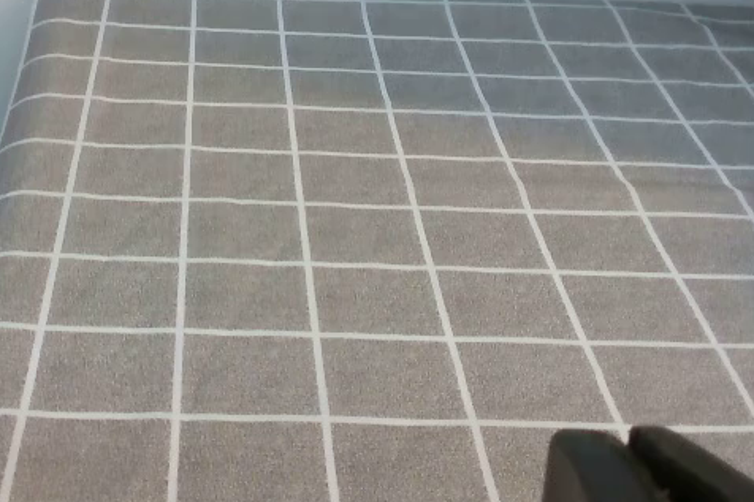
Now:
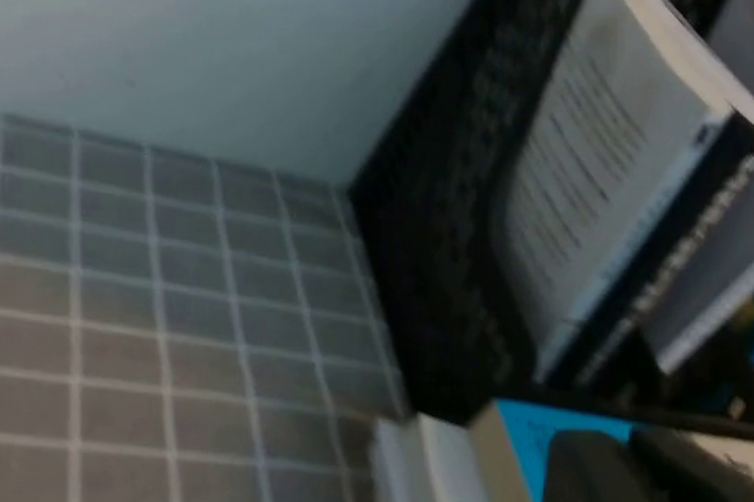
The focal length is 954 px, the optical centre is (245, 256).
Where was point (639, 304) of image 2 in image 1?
out of view
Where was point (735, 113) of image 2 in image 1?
out of view
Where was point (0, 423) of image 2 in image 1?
[453, 249]
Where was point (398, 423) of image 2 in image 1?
out of view
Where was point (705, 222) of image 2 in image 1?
out of view
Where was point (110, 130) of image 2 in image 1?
out of view
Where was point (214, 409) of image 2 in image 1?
[701, 223]
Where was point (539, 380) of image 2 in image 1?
out of view
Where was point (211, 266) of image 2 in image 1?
[644, 95]
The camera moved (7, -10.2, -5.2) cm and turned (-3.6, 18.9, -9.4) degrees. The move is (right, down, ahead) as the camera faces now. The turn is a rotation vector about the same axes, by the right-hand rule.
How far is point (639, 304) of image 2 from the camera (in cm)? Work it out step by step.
Match in image 1: out of view, so can't triangulate
Estimated depth ≈ 46.9 cm
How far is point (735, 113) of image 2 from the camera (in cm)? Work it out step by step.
Match in image 1: out of view, so can't triangulate
Estimated depth ≈ 41.0 cm
